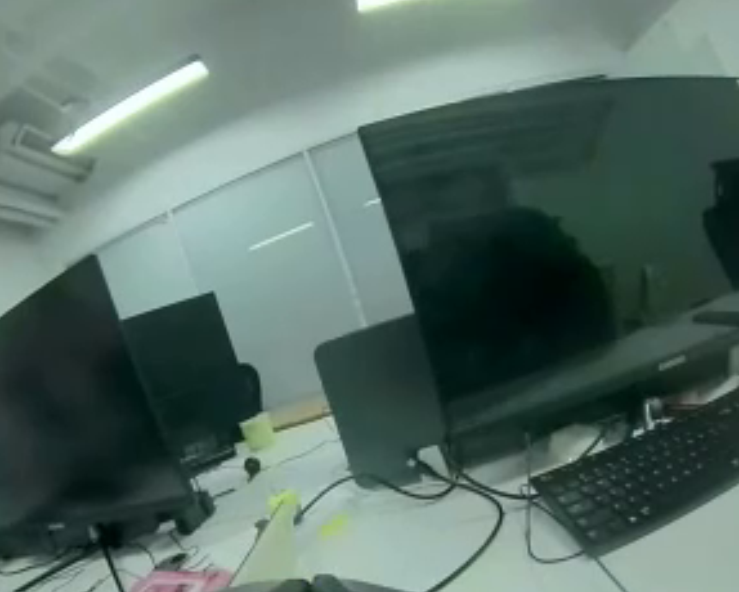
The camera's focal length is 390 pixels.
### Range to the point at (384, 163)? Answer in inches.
17.4 inches.

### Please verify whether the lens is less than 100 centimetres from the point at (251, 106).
No.

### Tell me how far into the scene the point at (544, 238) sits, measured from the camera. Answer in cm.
45.0 centimetres.

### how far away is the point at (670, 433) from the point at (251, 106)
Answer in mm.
3618 millimetres.

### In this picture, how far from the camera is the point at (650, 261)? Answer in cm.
46.0 centimetres.

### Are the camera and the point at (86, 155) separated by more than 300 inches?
No.

